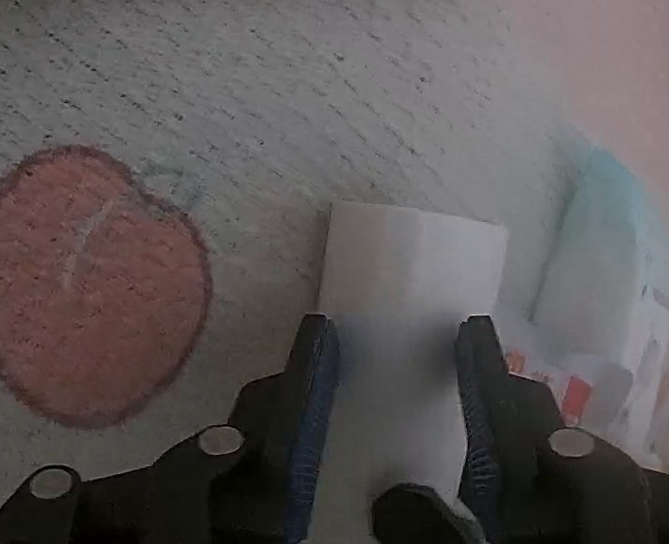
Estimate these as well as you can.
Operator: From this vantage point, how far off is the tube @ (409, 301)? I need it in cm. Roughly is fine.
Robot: 13 cm from the camera.
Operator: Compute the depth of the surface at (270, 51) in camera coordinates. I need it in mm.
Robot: 129 mm from the camera.
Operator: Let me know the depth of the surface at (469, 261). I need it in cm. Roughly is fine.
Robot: Depth: 13 cm.
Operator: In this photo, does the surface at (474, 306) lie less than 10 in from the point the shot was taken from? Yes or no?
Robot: yes
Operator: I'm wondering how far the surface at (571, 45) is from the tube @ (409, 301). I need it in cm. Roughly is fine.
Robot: They're about 16 cm apart.
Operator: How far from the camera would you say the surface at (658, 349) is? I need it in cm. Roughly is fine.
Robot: It's 22 cm away.
